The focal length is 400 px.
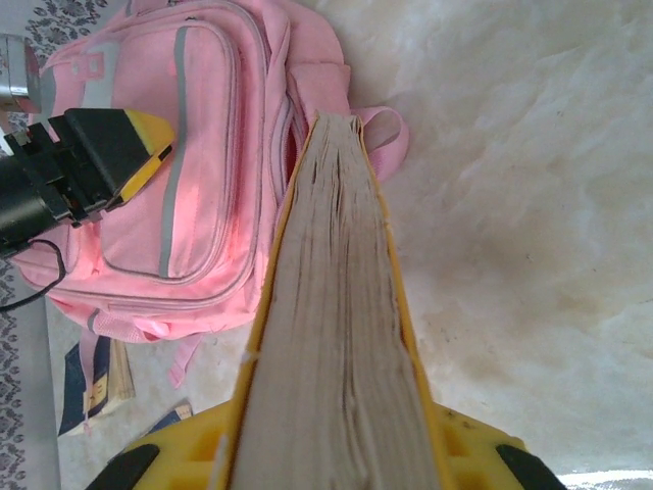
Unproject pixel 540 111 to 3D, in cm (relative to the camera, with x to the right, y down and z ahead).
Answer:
(13.3, -8.6, 24.8)

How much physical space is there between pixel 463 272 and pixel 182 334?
280 millimetres

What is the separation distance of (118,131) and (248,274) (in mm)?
135

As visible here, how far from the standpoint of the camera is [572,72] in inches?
9.35

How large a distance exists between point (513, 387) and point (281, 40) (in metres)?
0.289

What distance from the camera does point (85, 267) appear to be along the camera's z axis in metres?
0.385

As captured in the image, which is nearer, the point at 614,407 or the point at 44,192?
the point at 614,407

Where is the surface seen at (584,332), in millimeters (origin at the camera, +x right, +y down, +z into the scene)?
(148, 48, 228)

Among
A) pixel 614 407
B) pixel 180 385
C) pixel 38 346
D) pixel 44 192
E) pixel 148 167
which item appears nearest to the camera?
pixel 614 407

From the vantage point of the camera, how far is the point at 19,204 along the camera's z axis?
252mm

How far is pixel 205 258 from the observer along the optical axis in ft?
0.983

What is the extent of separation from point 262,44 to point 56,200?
7.29 inches

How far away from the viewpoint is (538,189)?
0.809ft

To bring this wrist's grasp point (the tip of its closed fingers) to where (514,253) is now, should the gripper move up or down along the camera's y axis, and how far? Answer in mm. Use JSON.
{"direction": "up", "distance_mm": 33}

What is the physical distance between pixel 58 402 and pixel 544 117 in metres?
0.838

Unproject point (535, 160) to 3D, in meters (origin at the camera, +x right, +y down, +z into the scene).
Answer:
(0.130, -0.055, 0.248)

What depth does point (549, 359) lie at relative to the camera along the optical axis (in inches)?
9.39

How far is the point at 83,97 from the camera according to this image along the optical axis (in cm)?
41.1

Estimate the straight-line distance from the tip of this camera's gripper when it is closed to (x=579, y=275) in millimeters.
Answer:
202

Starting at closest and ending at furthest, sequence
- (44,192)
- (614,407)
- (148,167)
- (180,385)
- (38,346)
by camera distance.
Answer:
1. (614,407)
2. (44,192)
3. (148,167)
4. (180,385)
5. (38,346)

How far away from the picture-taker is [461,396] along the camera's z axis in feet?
0.883

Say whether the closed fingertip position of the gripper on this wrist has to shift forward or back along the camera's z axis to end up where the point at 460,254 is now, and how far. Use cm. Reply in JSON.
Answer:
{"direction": "forward", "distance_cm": 18.1}

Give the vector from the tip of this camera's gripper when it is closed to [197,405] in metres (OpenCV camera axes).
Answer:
(-0.146, 0.141, 0.357)

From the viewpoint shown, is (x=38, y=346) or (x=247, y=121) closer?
(x=247, y=121)

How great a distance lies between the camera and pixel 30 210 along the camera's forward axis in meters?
0.255

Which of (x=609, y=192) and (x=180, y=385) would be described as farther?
(x=180, y=385)

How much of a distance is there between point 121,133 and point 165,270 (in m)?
0.113
